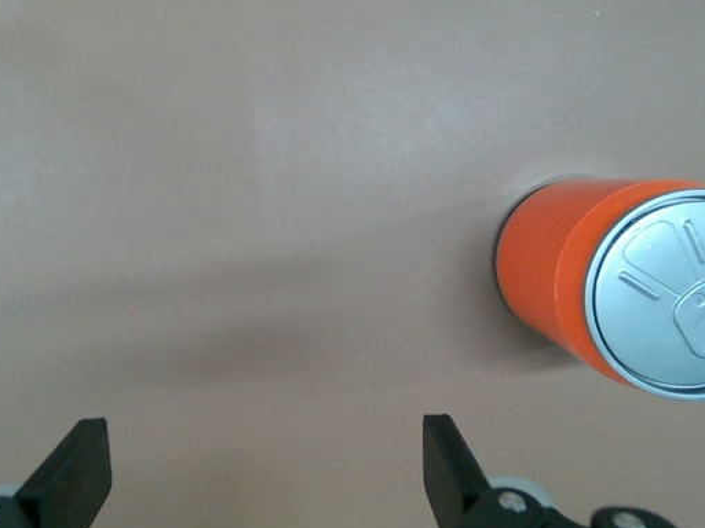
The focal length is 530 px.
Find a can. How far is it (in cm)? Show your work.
Pixel: (621, 268)
Endpoints: (617, 180), (617, 380)
Span in pixels = 380 - 180 = 200 px
Physical span ≈ 16.7 cm
Distance from the camera = focal length · physical span / span in pixels = 530 · 16.7 / 200 = 44.3 cm
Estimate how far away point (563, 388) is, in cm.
62.4
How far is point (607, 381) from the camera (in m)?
0.620
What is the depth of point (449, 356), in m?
0.628
